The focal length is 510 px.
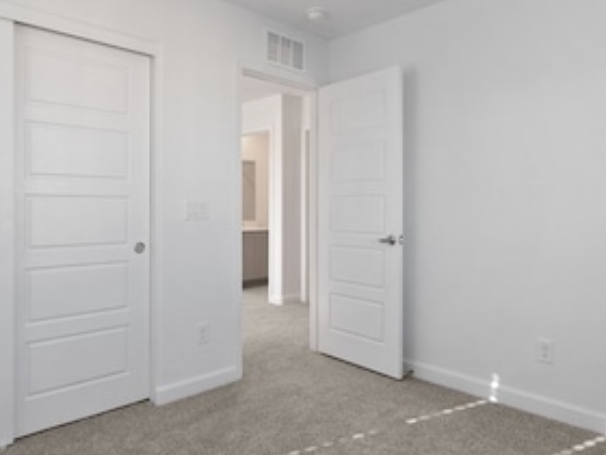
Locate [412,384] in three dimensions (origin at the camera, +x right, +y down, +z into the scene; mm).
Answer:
(742, 1063, 3493)

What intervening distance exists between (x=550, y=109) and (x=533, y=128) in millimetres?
142

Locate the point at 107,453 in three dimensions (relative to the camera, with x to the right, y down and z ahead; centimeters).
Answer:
(-94, 108, 246)

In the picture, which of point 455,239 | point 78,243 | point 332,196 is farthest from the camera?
point 332,196

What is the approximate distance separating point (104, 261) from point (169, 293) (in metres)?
0.45

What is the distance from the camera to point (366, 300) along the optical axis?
380 cm

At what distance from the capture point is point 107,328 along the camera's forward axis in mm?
2922

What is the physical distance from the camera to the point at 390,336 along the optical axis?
361 cm

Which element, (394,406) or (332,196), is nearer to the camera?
(394,406)

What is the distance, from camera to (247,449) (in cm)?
252

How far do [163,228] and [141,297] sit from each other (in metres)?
0.44

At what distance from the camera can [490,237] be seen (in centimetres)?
323

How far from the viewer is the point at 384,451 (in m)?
2.52

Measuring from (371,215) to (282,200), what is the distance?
9.60 ft

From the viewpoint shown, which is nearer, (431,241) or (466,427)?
(466,427)

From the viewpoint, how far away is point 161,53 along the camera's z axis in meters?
3.01

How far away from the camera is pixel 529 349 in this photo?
3.06 meters

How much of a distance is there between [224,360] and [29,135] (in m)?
1.84

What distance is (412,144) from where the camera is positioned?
144 inches

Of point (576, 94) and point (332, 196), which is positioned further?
point (332, 196)

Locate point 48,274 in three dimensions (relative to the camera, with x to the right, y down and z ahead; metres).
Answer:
(-1.36, 0.24, 2.70)

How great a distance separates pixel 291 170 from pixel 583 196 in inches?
167

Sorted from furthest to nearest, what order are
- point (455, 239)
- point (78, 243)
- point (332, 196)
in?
point (332, 196) → point (455, 239) → point (78, 243)
